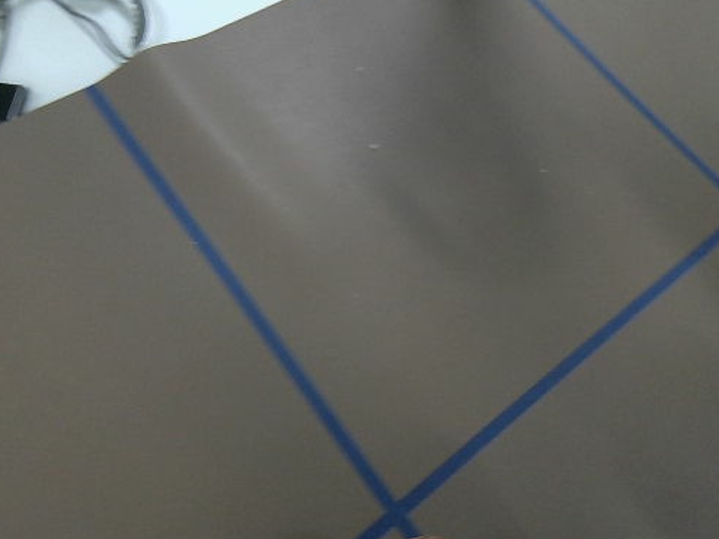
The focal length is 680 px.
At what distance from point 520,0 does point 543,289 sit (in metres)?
0.306

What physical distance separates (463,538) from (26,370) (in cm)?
30.5

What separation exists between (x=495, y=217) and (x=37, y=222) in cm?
34.6

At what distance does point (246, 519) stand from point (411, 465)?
11.2 cm

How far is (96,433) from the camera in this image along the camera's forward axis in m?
0.434

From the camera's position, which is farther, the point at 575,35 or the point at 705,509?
the point at 575,35

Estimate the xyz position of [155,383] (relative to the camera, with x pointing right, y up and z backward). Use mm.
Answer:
(-136, -76, -452)

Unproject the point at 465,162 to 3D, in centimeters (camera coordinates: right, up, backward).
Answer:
(8.9, 9.0, -56.6)

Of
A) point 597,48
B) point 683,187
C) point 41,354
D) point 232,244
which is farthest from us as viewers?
point 597,48

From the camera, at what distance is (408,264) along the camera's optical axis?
0.519m

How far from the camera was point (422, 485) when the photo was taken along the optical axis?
451mm

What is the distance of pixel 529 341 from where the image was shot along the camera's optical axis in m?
0.507

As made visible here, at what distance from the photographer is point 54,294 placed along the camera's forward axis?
466mm

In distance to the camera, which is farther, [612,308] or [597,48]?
[597,48]

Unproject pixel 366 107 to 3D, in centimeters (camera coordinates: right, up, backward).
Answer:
(0.6, 13.8, -57.4)

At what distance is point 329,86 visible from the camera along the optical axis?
0.576 meters

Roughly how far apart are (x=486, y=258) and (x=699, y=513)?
236 mm

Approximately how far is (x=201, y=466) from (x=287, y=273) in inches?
5.81

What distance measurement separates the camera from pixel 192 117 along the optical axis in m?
0.542

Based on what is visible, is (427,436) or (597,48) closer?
(427,436)

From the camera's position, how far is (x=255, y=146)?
54.0cm

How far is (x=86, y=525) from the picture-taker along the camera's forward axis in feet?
1.350

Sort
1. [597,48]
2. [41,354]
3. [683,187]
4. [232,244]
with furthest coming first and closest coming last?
[597,48]
[683,187]
[232,244]
[41,354]
